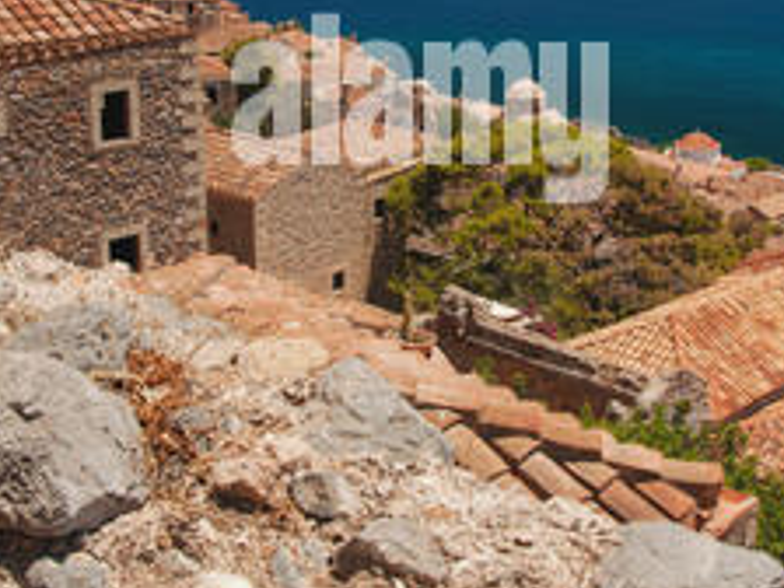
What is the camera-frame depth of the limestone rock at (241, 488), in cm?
442.6
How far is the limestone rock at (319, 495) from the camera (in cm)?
446.1
